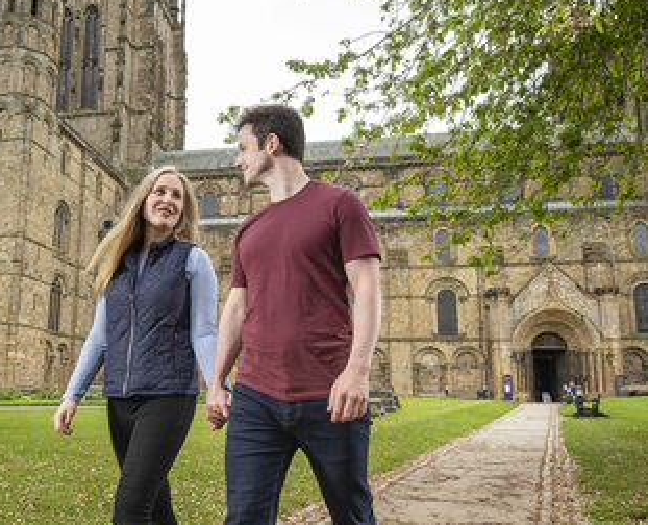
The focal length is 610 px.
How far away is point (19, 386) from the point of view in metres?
27.1

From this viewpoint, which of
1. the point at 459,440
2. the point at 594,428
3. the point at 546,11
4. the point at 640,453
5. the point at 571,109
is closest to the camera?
the point at 546,11

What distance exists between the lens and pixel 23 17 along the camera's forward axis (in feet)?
98.0

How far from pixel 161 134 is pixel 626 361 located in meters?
34.4

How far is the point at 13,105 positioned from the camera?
2908 cm

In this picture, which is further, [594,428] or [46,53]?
[46,53]

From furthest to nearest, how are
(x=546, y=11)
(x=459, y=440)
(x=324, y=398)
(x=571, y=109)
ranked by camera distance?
(x=459, y=440) → (x=571, y=109) → (x=546, y=11) → (x=324, y=398)

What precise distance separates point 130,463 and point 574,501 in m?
5.41

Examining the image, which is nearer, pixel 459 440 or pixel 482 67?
pixel 482 67

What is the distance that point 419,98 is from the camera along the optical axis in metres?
7.21

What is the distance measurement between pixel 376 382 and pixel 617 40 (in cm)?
2928

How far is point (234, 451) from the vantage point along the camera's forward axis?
7.03 ft

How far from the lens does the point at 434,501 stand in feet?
20.4

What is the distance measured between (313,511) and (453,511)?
4.35ft

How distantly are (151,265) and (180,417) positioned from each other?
0.72m

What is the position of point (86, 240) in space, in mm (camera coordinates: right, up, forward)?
(-14263, 1270, 34795)

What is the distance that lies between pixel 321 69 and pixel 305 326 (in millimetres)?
5706

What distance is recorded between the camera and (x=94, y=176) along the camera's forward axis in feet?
119

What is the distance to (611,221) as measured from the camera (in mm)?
34963

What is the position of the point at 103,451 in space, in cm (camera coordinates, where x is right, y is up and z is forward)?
(-339, -289, 877)

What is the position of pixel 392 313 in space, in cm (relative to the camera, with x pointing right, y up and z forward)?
(364, -294, 3447)

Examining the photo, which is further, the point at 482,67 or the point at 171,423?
the point at 482,67

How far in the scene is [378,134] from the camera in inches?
321
